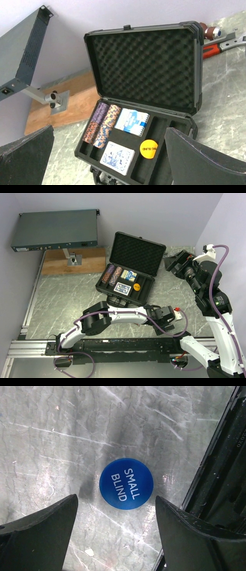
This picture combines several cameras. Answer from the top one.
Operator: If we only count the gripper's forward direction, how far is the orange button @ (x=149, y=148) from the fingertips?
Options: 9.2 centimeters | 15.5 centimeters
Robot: 15.5 centimeters
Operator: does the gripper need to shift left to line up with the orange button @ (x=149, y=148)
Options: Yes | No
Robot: No
